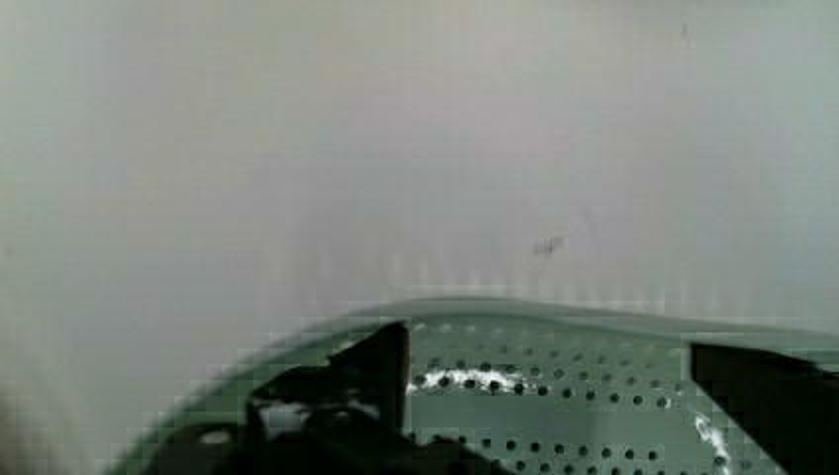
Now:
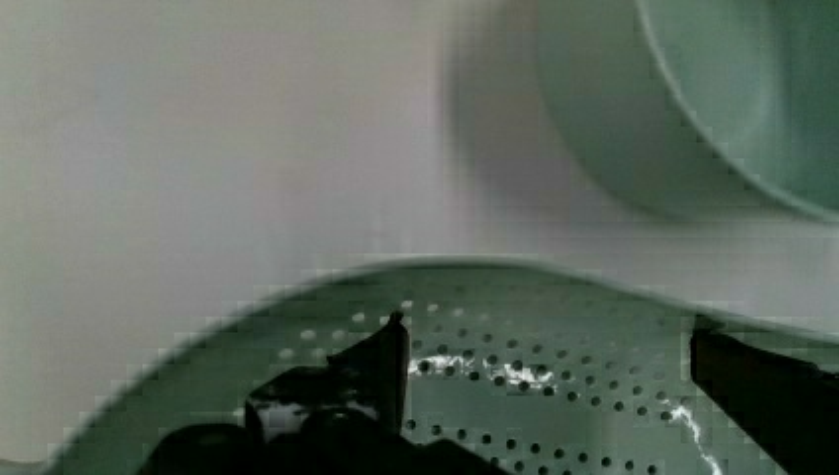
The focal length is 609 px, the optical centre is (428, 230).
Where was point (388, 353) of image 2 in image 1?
on the gripper
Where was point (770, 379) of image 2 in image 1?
on the gripper
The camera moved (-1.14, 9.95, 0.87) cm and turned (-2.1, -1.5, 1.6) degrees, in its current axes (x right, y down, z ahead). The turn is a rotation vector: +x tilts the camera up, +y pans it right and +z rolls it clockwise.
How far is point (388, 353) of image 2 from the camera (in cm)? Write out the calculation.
Same point in image 1: it moves with the camera, so can't triangulate
Depth ~ 13.6 cm
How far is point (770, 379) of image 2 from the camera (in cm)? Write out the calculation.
Same point in image 1: it moves with the camera, so can't triangulate
Depth ~ 13.5 cm
